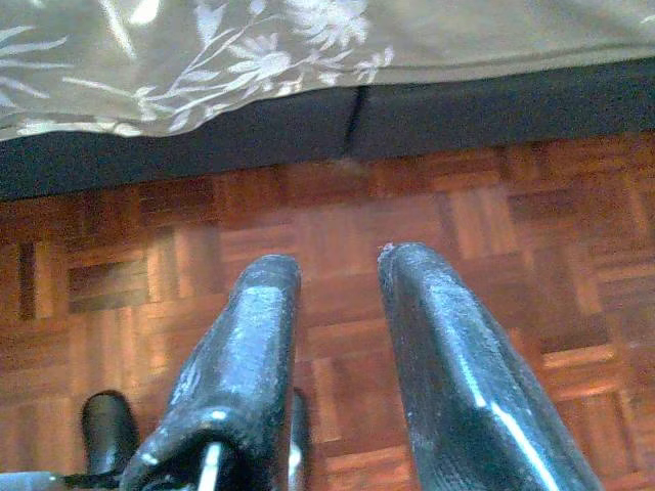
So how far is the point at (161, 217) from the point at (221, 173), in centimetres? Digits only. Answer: 13.0
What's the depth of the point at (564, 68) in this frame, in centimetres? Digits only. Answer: 47.4
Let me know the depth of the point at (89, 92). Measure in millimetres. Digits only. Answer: 360
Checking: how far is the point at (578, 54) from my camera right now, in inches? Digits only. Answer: 17.9
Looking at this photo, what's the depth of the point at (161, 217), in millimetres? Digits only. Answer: 700
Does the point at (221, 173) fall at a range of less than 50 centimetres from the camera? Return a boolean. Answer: False
